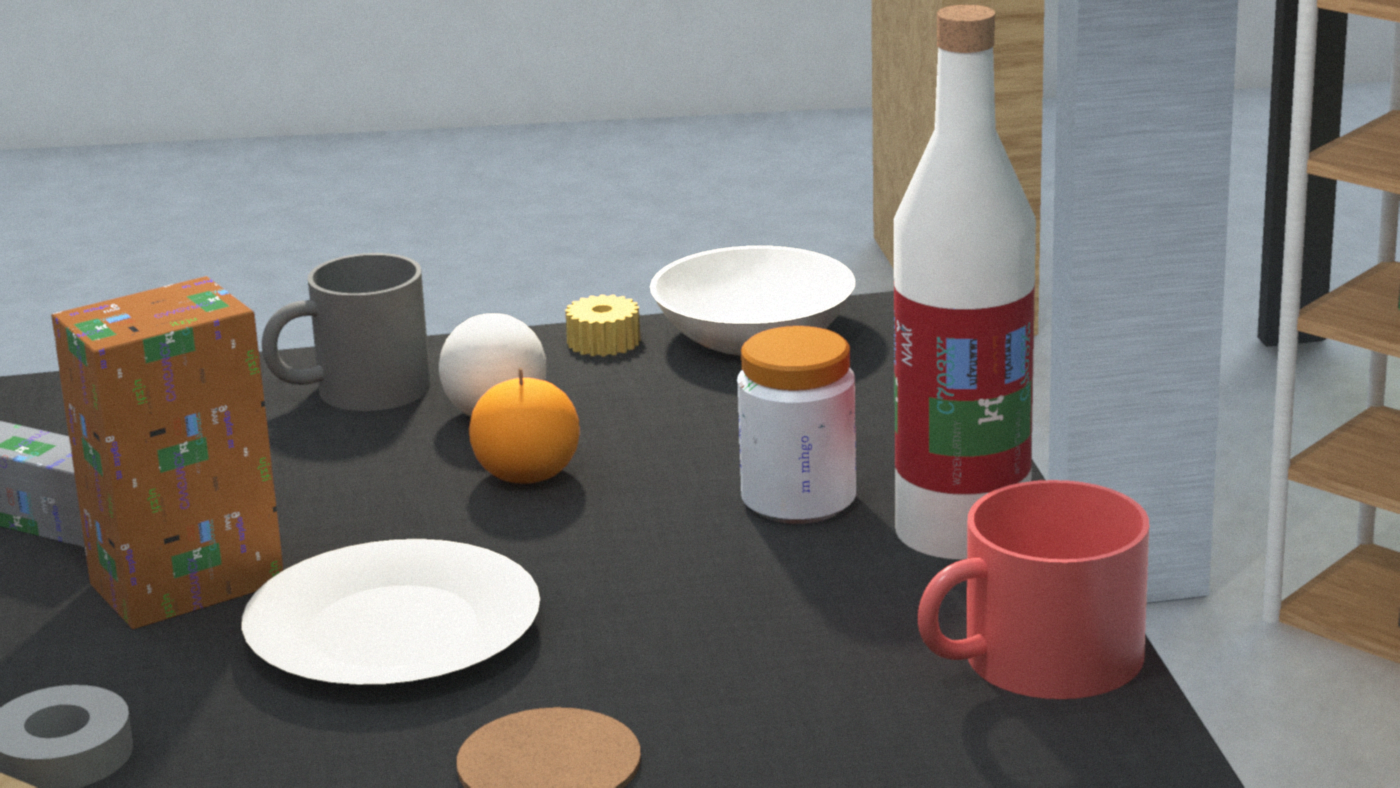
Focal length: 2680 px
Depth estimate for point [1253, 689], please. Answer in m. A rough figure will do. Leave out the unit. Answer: 3.0
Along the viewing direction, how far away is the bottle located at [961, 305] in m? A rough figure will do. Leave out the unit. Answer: 1.4
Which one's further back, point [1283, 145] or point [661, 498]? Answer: point [1283, 145]
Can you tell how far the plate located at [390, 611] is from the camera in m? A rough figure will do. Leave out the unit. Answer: 1.4
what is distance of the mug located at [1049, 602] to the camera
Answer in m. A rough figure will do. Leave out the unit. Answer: 1.3
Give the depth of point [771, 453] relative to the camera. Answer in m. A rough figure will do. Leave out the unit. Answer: 1.5
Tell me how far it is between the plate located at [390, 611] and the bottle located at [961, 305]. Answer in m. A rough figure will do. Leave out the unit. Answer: 0.3
